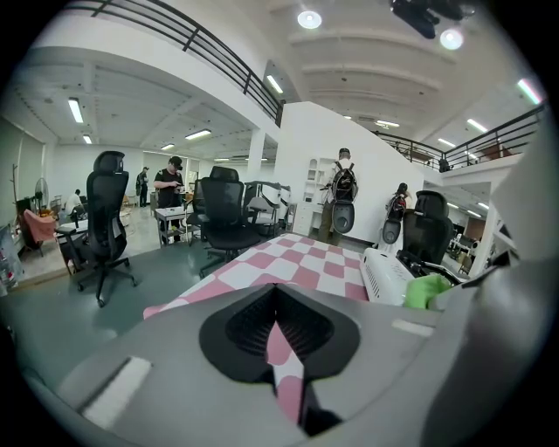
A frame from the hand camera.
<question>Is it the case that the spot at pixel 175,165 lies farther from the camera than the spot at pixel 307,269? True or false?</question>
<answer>True</answer>
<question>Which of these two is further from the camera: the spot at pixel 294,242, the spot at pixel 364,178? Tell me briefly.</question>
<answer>The spot at pixel 364,178 lies farther out.</answer>
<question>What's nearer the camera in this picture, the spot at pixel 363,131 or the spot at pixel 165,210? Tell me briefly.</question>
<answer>The nearer one is the spot at pixel 165,210.</answer>
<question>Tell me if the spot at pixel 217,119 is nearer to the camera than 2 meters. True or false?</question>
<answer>False</answer>
